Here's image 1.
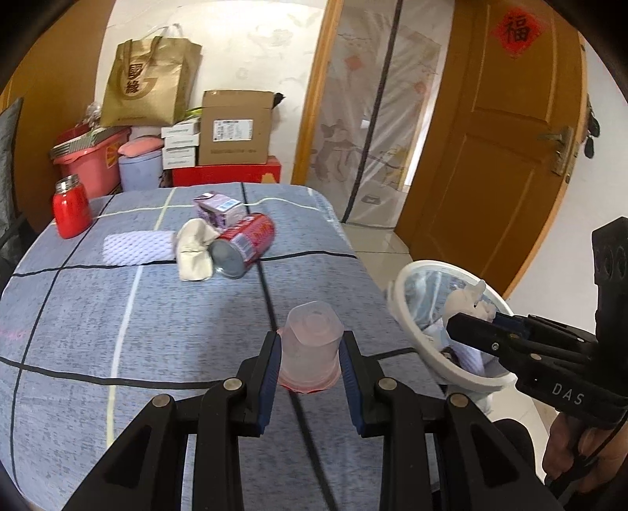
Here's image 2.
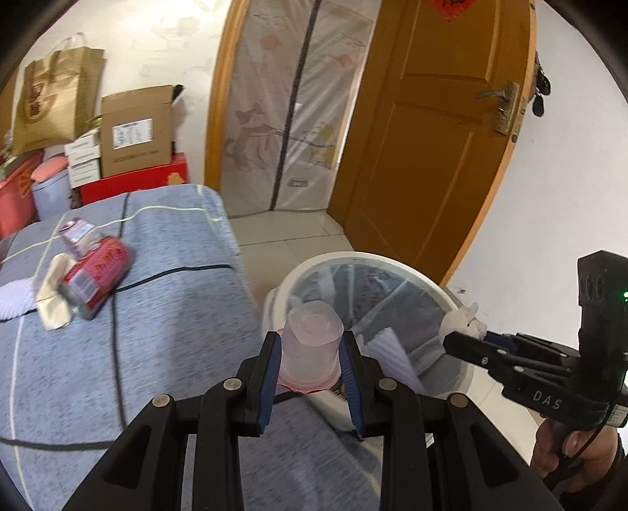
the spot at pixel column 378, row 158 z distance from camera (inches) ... 41.5
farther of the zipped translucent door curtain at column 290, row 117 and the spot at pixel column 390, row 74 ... zipped translucent door curtain at column 290, row 117
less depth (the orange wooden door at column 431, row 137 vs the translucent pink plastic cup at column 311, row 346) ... translucent pink plastic cup
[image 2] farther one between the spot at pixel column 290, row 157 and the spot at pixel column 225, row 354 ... spot at pixel column 290, row 157
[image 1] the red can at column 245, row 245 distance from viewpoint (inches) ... 10.0
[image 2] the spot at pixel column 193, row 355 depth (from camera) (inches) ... 6.8
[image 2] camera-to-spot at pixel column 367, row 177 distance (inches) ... 46.0
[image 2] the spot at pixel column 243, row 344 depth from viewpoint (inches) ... 7.7
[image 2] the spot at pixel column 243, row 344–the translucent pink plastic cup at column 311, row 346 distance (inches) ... 3.3
